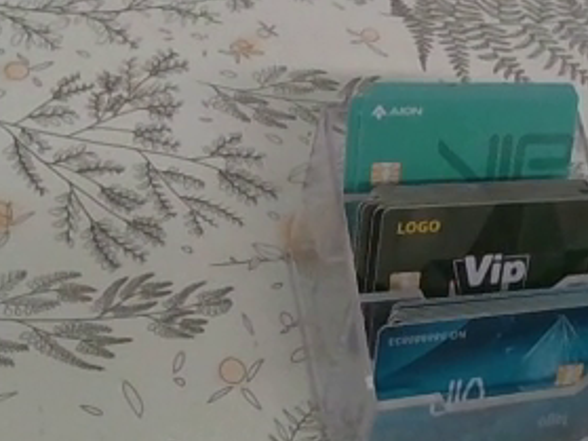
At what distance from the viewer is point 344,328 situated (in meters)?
0.270

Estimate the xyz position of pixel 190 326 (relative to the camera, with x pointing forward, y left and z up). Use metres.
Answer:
(0.300, 0.037, -0.037)

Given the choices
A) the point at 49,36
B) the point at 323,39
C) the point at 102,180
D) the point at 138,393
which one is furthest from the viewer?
the point at 323,39

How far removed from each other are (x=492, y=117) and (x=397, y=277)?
0.224 feet

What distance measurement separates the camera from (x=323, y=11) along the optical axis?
15.39 inches

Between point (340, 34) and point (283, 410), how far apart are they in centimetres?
18.1

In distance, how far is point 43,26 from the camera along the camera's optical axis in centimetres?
34.8

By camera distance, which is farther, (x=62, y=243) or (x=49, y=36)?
(x=49, y=36)

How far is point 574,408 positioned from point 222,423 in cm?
12.1

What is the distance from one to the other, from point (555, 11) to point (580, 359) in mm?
217

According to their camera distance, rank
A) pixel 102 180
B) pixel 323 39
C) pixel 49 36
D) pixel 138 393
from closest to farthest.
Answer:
pixel 138 393 < pixel 102 180 < pixel 49 36 < pixel 323 39

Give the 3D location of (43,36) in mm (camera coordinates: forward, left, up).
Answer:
(345, 105, 77)

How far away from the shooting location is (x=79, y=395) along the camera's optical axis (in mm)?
279

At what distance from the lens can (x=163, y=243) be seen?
313 mm

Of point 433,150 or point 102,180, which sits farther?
point 102,180

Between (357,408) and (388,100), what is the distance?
10.1 cm

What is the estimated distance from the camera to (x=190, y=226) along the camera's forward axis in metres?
0.319

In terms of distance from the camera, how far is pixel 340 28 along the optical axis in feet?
1.273

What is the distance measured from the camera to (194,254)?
1.030 feet

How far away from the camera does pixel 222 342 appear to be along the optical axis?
0.300 metres

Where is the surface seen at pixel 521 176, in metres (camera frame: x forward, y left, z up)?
(0.304, -0.084, 0.017)

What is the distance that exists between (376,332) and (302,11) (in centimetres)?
18.1

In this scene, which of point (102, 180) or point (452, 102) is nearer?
point (452, 102)
